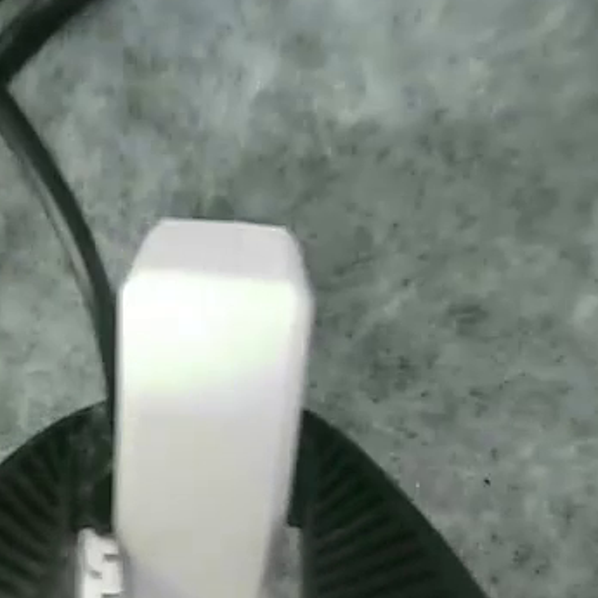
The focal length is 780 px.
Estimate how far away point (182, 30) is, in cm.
11.6
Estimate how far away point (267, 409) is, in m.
0.096
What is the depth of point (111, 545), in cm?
10.9
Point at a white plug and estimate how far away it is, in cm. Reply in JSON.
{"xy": [215, 311], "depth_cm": 9.1}
